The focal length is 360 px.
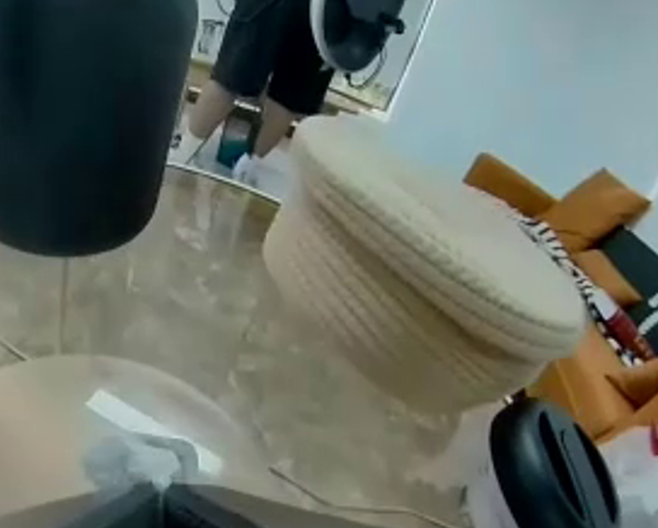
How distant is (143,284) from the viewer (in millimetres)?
441

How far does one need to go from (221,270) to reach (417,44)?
2919mm

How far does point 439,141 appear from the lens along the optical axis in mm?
2997

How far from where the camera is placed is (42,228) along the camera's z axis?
16.4 cm

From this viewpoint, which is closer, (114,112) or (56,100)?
(56,100)

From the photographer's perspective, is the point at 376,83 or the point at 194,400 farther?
the point at 376,83

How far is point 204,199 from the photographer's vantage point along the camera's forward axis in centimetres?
40.4

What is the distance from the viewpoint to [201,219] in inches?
16.41

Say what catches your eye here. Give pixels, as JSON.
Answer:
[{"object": "tea bag", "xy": [146, 458]}]

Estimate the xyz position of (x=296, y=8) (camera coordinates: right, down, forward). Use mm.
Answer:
(-40, -836, 1144)

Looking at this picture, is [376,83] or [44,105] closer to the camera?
[44,105]

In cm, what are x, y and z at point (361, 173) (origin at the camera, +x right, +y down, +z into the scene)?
(2.0, -5.2, 22.4)

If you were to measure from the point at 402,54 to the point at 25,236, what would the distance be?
3.167 meters

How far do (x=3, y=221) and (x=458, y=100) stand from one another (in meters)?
3.170

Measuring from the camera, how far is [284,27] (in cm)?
117.3

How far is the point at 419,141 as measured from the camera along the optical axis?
9.914 feet

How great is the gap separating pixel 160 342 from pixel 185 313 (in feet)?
0.181

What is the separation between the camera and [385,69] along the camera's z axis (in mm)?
2876
